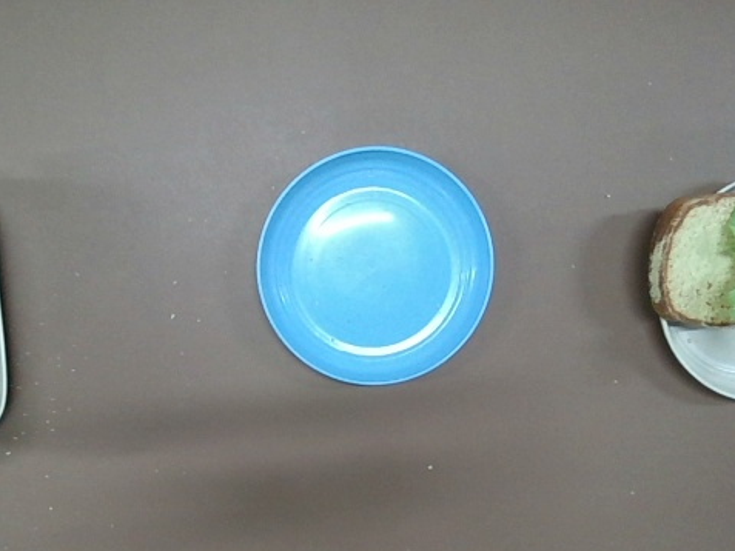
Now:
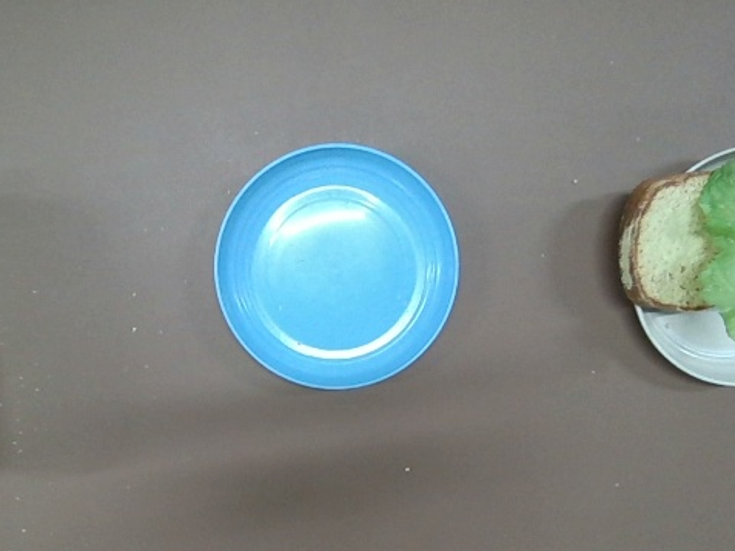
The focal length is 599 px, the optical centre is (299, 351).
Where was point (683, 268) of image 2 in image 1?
[710, 285]
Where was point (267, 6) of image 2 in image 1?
[321, 11]
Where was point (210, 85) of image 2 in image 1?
[261, 83]
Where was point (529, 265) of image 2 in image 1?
[559, 275]
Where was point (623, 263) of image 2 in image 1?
[652, 277]
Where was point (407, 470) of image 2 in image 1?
[430, 468]
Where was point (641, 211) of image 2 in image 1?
[674, 228]
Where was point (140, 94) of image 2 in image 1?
[193, 88]
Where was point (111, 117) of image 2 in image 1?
[163, 109]
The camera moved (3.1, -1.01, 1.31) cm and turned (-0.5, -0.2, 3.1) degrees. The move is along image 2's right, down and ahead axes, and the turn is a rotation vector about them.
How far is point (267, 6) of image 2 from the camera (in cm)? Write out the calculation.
In image 1: (321, 11)
Lens distortion: small
Corrected for the turn = (321, 11) rotated by (0.5, 0.2, -3.1) degrees = (305, 3)
Parallax in x = 305 − 267 = 38 px
Pixels from centre = 305 − 299 = 6 px
Depth = (focal length × move right − pixels from centre × move ahead) / parallax = (599 × 3.1 − 6 × 1.31) / 38 = (1856.9 − 7.86) / 38 = 1849.04 / 38 = 48.7 cm
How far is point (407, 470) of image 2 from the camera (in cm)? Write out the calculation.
In image 1: (430, 468)
Lens distortion: small
Corrected for the turn = (430, 468) rotated by (0.5, 0.2, -3.1) degrees = (438, 455)
Parallax in x = 438 − 407 = 31 px
Pixels from centre = 438 − 299 = 139 px
Depth = (focal length × move right − pixels from centre × move ahead) / parallax = (599 × 3.1 − 139 × 1.31) / 31 = (1856.9 − 182.09) / 31 = 1674.81 / 31 = 54.0 cm
